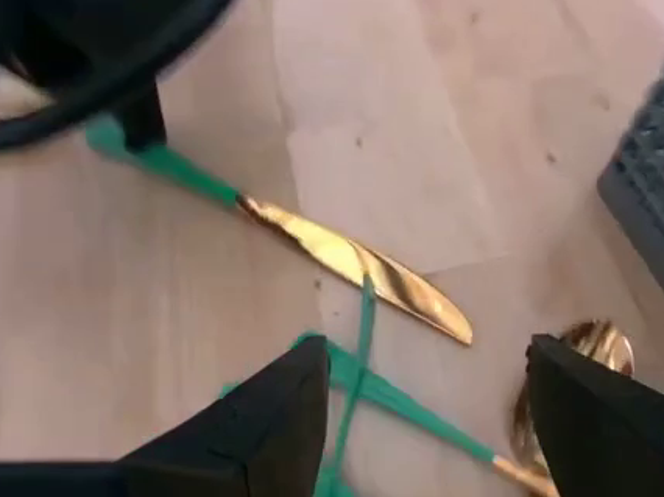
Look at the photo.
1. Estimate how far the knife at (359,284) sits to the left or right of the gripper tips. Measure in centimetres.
About 1.8 centimetres to the left.
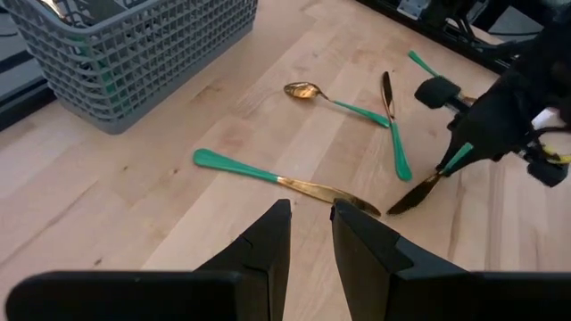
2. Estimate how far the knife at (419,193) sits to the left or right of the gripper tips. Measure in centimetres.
About 15.9 centimetres to the right.
